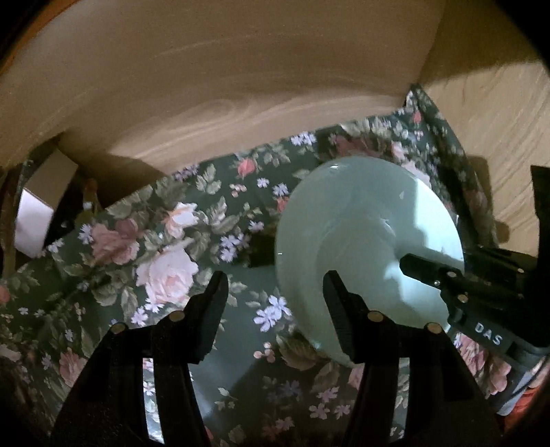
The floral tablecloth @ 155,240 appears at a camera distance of 16 cm.
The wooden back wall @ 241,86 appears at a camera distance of 16 cm.
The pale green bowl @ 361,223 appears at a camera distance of 16 cm.
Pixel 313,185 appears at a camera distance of 14 cm.
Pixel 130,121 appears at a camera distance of 14 cm.
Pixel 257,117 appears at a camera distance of 20 cm.
